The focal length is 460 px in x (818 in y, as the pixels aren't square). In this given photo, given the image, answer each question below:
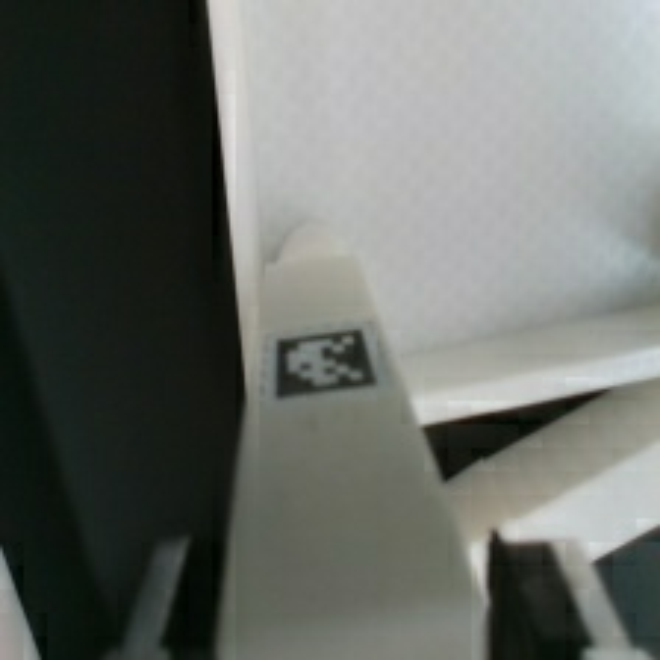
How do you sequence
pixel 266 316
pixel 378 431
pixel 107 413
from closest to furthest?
pixel 378 431 → pixel 266 316 → pixel 107 413

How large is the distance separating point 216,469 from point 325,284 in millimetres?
93

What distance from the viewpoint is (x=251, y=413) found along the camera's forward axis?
0.08 metres

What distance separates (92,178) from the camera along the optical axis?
0.17 metres

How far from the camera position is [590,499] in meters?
0.18

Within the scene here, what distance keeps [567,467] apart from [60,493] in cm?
20.5

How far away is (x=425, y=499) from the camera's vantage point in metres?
0.07

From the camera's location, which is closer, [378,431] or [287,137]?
[378,431]

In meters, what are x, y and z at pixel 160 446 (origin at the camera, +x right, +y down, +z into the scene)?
(-0.072, 0.028, 0.194)

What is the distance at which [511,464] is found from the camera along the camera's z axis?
194mm

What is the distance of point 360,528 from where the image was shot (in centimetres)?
6.5

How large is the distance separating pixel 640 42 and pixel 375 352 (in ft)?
0.47

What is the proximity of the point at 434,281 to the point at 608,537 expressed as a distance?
0.09 metres

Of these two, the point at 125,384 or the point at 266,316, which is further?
the point at 125,384

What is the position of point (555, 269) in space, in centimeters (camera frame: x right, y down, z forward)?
(8.8, -1.2, 18.7)

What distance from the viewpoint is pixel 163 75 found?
0.17m

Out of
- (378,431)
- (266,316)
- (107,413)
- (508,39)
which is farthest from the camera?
(107,413)

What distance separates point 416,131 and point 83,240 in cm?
12.9

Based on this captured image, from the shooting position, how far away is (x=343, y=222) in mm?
180

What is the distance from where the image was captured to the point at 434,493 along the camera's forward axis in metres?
0.07

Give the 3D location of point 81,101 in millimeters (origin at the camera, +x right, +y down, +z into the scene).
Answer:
(-92, -46, 170)

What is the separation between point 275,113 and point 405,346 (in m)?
0.07

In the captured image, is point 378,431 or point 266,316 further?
point 266,316
